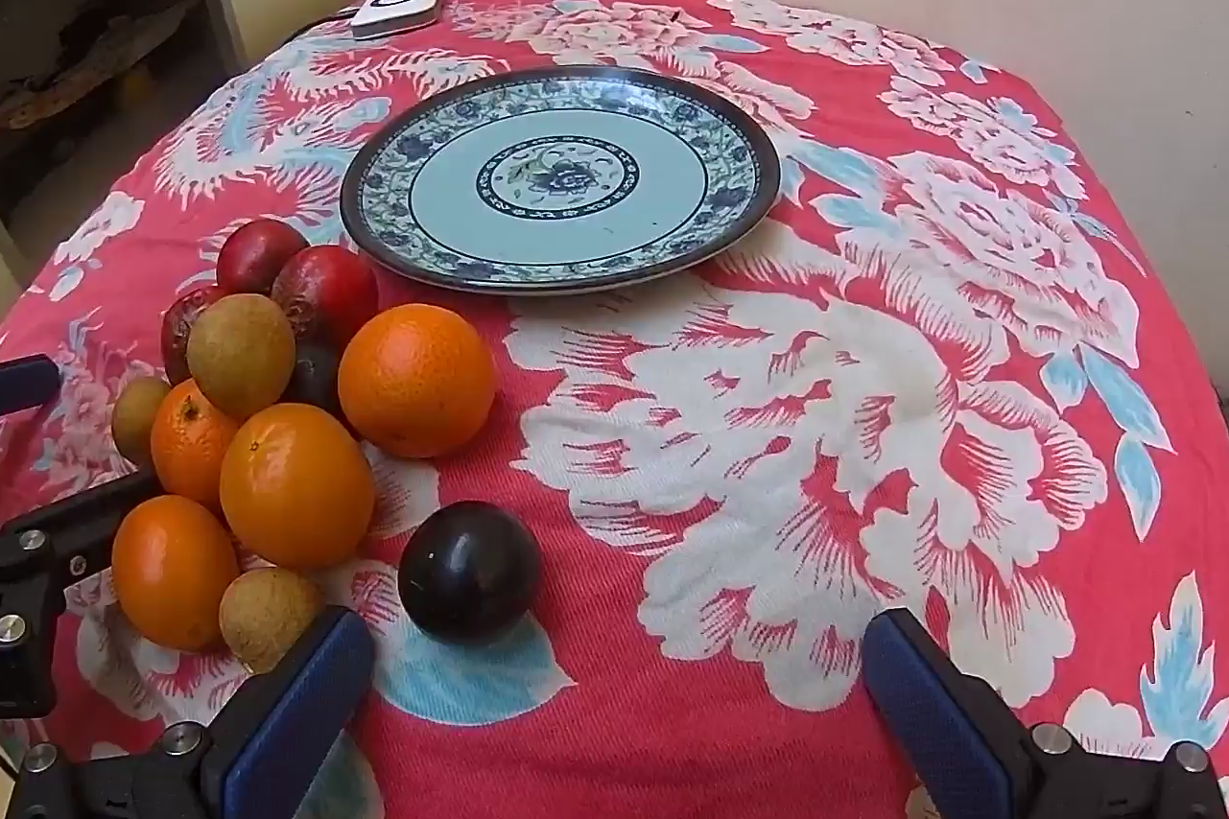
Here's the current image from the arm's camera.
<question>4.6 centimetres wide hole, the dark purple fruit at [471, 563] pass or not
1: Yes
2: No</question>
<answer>1: Yes</answer>
